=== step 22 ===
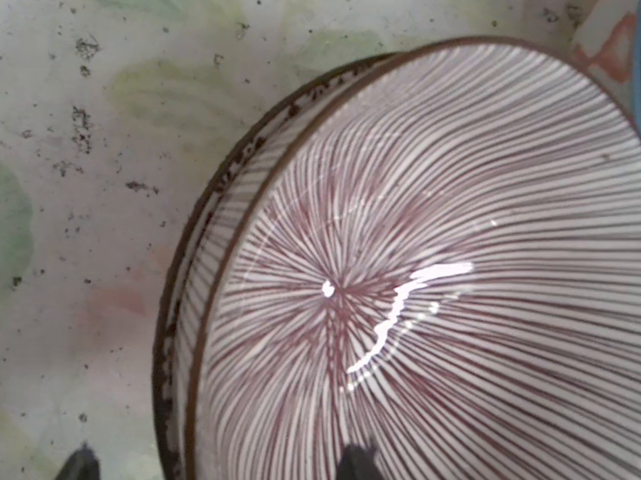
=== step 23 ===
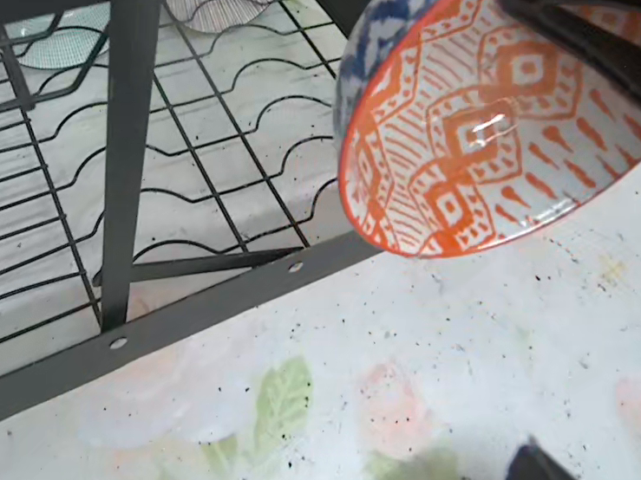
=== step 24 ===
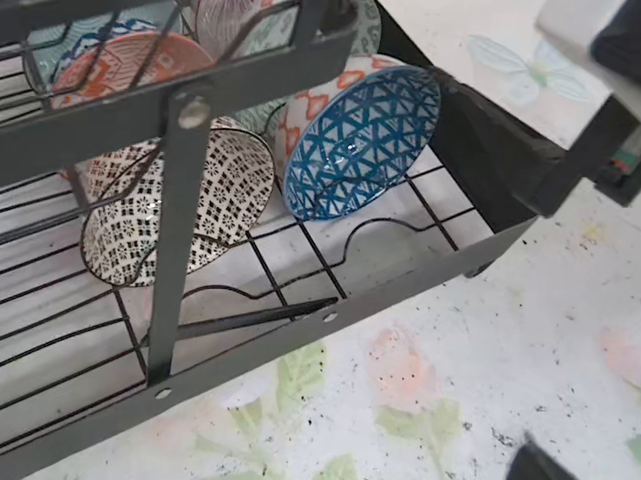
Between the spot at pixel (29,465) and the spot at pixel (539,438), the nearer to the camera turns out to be the spot at pixel (29,465).
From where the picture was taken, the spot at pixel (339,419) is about 36 centimeters away.
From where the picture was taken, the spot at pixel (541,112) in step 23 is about 22 centimeters away.
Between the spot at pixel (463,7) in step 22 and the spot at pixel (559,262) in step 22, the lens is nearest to the spot at pixel (559,262) in step 22.
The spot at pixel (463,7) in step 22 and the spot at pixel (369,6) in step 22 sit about 3 centimeters from each other.
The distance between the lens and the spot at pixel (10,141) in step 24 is 11 centimeters.
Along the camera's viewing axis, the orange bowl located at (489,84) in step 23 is 22 centimeters out.
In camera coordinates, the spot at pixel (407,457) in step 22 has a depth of 16 centimeters.
